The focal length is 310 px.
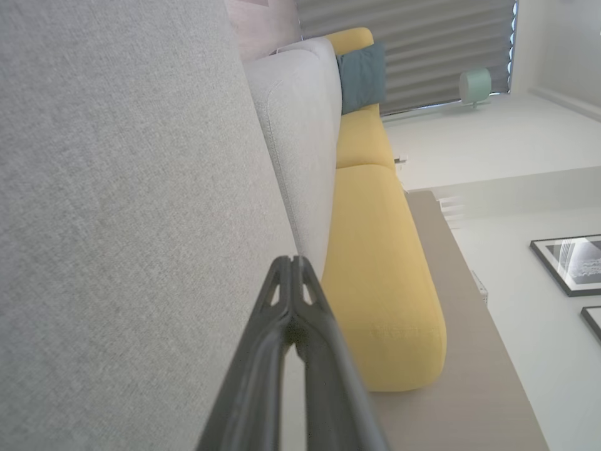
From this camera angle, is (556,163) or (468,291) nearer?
(468,291)

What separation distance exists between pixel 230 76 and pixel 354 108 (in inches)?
102.83

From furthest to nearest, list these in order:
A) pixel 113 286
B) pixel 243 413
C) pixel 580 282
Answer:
1. pixel 580 282
2. pixel 113 286
3. pixel 243 413

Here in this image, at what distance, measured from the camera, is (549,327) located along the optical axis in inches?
51.29

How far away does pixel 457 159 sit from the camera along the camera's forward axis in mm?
2259

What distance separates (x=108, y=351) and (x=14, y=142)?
0.099m

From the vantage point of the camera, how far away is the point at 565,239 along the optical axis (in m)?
1.710

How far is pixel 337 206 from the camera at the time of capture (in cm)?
136.6

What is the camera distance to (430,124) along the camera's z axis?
9.968ft

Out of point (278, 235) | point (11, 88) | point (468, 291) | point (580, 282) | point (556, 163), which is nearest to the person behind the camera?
point (11, 88)

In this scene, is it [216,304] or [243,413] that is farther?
[216,304]

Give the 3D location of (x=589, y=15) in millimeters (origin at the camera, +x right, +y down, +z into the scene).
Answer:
(2373, -1725, 2488)

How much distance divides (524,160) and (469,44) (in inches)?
74.55

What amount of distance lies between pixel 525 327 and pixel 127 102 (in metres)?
1.667

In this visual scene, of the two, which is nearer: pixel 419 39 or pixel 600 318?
pixel 600 318

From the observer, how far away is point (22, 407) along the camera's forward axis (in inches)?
4.13

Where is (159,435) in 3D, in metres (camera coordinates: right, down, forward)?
(-0.080, 0.120, 0.164)

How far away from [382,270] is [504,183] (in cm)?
145.5

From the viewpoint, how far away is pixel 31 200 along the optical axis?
0.116 meters

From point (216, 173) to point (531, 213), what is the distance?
2.352 metres

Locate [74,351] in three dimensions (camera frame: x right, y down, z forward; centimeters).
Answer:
(-9.9, 5.5, 12.5)

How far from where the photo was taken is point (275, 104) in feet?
2.049

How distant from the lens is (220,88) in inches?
11.45
